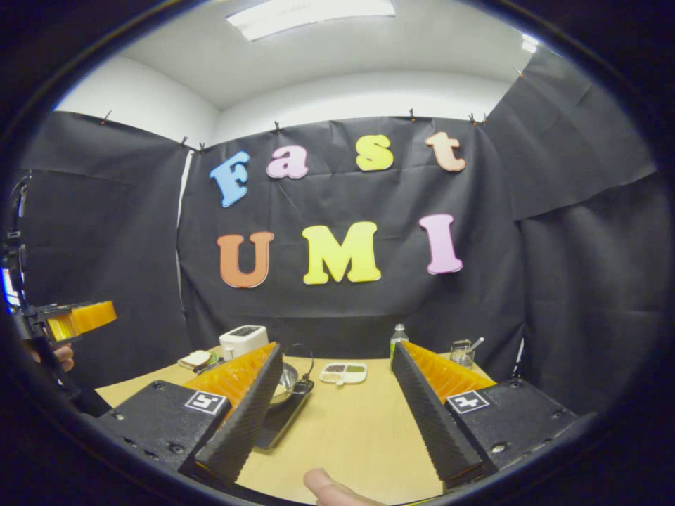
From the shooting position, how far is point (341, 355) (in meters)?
0.955

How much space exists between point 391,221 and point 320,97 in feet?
4.814

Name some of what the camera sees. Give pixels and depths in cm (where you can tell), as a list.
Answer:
- thin dark handle (306, 375): 68.0 cm
- bottle (398, 336)
- small white dish (344, 372): 69.7 cm
- wooden table (354, 436)
- glass jar (461, 352)

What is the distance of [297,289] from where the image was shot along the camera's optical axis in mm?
1042

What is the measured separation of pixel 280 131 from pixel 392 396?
163.2cm

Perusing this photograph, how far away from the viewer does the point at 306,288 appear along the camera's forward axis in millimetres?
1040

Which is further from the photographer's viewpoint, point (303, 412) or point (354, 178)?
point (354, 178)

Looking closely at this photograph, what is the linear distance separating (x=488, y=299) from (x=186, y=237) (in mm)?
1596

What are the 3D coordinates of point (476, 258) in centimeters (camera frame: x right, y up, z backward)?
(66.3, -2.8, -93.8)

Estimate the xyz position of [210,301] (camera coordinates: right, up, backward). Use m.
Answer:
(-0.653, -0.282, -1.012)

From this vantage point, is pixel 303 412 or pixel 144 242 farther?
pixel 144 242

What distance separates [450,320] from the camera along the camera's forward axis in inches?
35.94

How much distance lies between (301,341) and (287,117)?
1815 mm

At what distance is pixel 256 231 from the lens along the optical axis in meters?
1.099

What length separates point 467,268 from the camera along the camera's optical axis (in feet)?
3.079

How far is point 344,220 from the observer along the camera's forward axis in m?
1.079

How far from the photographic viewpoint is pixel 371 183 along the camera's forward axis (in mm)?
1091
